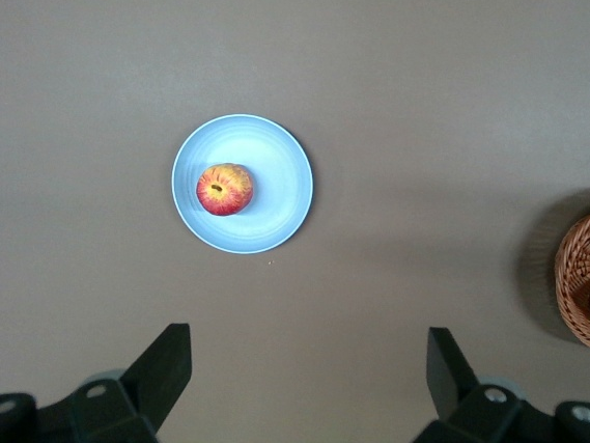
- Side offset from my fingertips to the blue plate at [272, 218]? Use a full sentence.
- The left-right offset of the blue plate at [272, 218] with respect to the end effector is 8.3 centimetres to the left.
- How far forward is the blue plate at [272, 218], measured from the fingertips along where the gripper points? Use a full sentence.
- Ignoring sideways offset, the blue plate at [272, 218] is ahead of the fingertips along the tool axis by 42.9 centimetres.
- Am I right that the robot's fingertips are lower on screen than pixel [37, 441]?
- No.
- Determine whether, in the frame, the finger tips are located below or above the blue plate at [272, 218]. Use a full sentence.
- The finger tips appear below the blue plate at [272, 218] in the frame.
